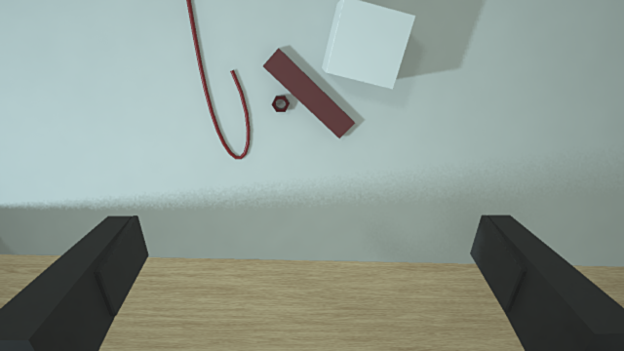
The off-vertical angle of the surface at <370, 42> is 90 deg.
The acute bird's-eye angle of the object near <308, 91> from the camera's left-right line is 44 deg.
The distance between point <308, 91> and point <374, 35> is 4 in.
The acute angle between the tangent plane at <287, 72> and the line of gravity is 90 deg.
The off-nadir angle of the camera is 20 deg.
